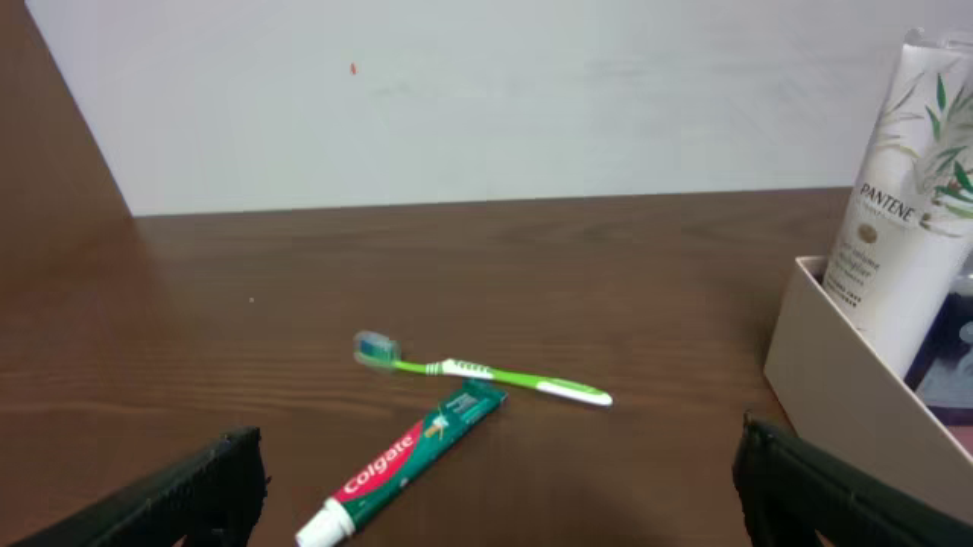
In the end effector frame, what up/down move lines me up with the tube at column 380, row 480?
(A) 15 cm down (B) 15 cm up
A
For alignment with the tube at column 380, row 480, what lateral step should the arm take?
(A) 6 cm to the right (B) 6 cm to the left
B
The tube at column 380, row 480: how far in front of the fingers, along the direction the hand points?
(A) 12 cm (B) 26 cm (C) 56 cm
A
